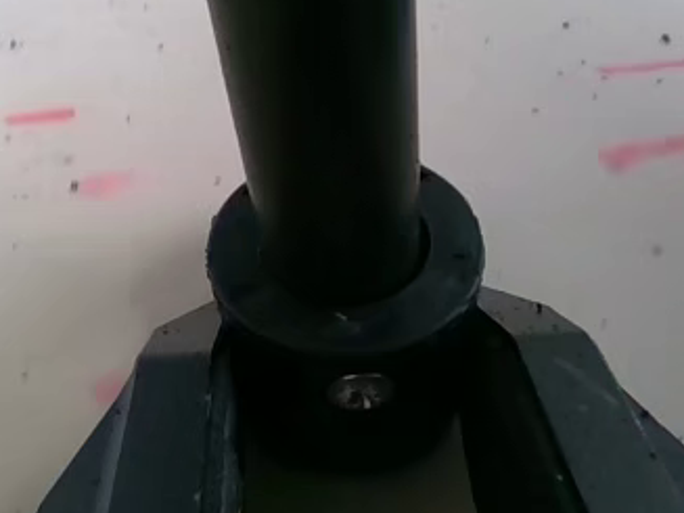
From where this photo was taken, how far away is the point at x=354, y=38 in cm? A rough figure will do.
It's 6 centimeters away.

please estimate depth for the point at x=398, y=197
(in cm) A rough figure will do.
The point at x=398, y=197 sits about 7 centimeters away.

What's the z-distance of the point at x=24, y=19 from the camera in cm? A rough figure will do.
Estimated at 15 centimeters.

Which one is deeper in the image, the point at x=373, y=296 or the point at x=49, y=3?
My answer is the point at x=49, y=3.

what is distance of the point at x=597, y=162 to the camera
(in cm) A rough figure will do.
Maybe 13 centimeters.

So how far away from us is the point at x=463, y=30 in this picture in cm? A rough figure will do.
It's about 15 centimeters away.

